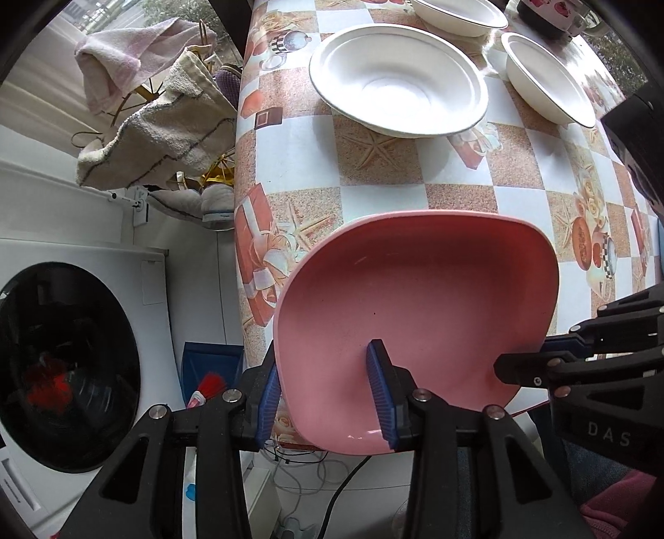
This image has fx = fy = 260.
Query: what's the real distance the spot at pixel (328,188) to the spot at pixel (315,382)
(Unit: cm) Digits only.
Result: 13.2
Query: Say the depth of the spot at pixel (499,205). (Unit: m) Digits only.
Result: 0.167
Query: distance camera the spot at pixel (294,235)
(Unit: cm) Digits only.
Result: 17.9
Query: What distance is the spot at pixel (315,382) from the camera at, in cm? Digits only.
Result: 11.9
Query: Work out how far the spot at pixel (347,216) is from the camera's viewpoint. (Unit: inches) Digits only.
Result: 7.0
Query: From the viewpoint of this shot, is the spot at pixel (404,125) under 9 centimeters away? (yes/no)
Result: No
